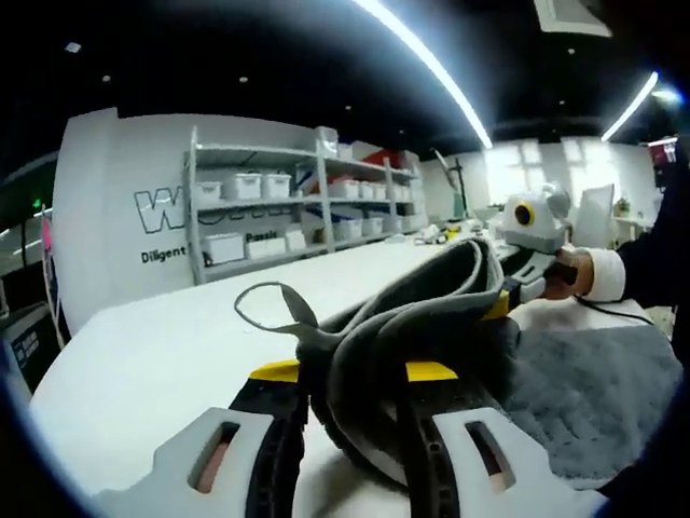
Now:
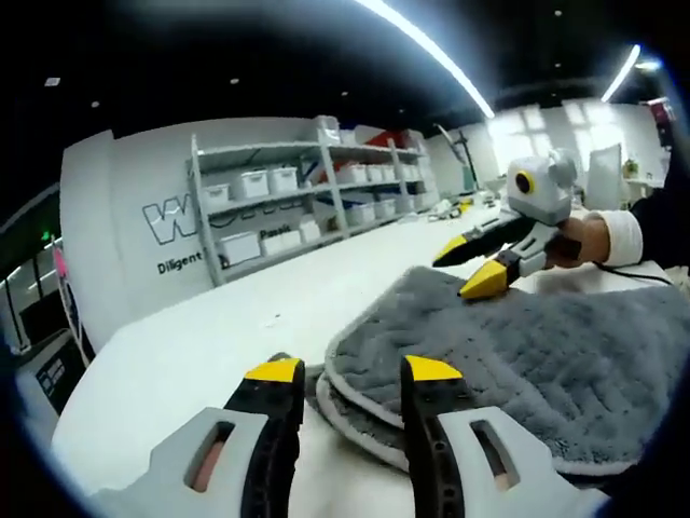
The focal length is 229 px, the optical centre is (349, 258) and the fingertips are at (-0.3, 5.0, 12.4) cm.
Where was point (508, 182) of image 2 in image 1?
[505, 213]
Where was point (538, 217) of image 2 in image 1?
[535, 247]
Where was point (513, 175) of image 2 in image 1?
[513, 205]
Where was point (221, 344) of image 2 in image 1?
[202, 344]
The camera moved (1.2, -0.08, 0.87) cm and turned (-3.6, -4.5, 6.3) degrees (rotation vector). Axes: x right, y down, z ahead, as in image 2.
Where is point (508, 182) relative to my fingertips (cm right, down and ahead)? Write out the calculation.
Same point in image 1: (505, 213)
Lens distortion: too large to triangulate
Depth ~ 20.9 cm
Right of the camera ~ 18.5 cm
Down from the camera ~ -8.8 cm
Offset = (right, down, depth) - fingertips = (18.5, -8.8, 20.9) - (-0.3, 5.0, 12.4) = (18.8, -13.8, 8.5) cm
Would the fingertips close on that exact spot? no
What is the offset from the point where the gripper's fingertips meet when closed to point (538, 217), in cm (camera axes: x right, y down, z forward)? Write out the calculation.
Same point in image 1: (535, 247)
Lens distortion: too large to triangulate
Depth ~ 17.9 cm
Right of the camera ~ 20.2 cm
Down from the camera ~ -4.4 cm
Offset = (right, down, depth) - fingertips = (20.2, -4.4, 17.9) - (-0.3, 5.0, 12.4) = (20.5, -9.4, 5.5) cm
Would the fingertips close on that exact spot? no
